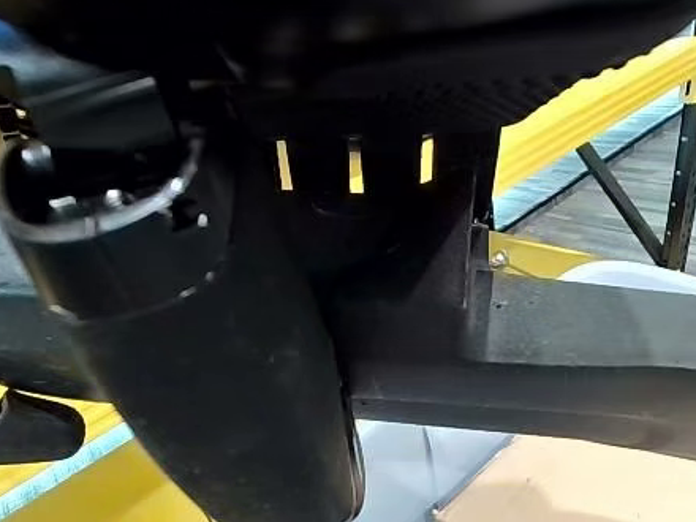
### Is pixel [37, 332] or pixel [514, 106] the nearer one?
Pixel [514, 106]

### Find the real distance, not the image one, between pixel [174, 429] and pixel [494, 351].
2.1 inches

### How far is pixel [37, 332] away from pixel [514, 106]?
4.1 inches

